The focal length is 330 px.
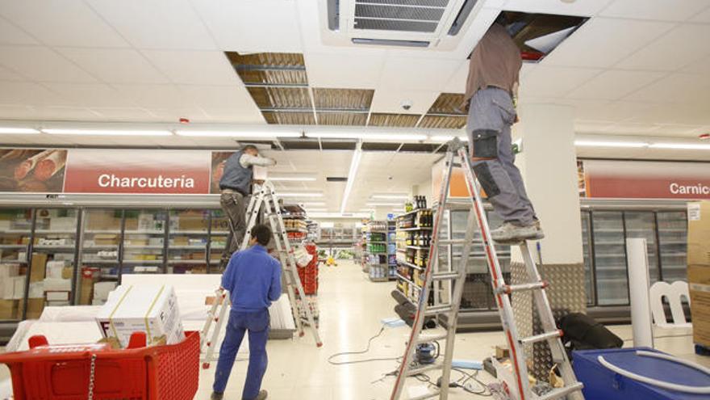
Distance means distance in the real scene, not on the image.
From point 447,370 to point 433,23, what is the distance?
2790mm

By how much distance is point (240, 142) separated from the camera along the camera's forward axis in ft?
21.4

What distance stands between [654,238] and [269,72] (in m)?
7.88

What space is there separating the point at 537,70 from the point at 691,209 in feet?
11.1

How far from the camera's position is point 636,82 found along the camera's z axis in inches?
155

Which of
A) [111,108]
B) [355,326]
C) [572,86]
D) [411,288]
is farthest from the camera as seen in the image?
[411,288]

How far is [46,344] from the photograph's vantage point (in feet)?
4.19

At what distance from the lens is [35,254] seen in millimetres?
5988

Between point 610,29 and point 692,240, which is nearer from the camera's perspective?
point 610,29

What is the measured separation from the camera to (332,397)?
325cm

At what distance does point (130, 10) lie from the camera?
2.79 metres

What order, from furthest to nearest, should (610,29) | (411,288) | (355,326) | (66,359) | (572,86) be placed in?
(411,288)
(355,326)
(572,86)
(610,29)
(66,359)

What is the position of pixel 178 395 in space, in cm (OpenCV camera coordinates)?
(-75, 83, 139)

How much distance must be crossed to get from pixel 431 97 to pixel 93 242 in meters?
6.69

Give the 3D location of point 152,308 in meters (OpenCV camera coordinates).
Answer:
(-0.83, 0.45, 1.35)

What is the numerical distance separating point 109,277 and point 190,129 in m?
3.40

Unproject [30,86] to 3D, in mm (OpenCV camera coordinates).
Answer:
(-4104, -1438, 4137)

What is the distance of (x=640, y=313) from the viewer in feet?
10.4

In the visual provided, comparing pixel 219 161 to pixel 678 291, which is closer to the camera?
pixel 678 291

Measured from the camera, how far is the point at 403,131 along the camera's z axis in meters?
5.70

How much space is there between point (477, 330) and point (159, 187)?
6330 mm

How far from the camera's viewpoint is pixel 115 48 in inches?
132

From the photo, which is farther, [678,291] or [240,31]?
[678,291]
